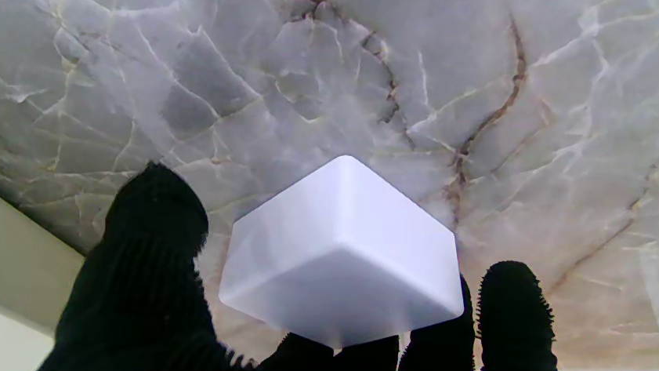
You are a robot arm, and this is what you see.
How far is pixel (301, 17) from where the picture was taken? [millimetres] About 94 millimetres
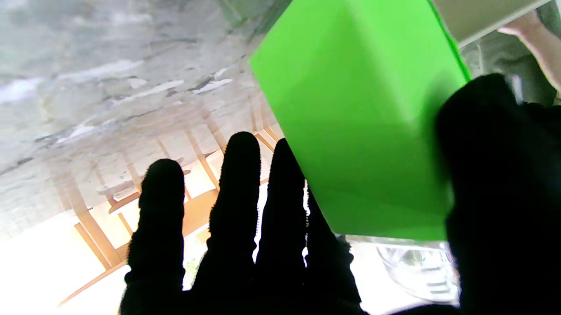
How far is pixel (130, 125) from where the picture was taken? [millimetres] About 139 millimetres
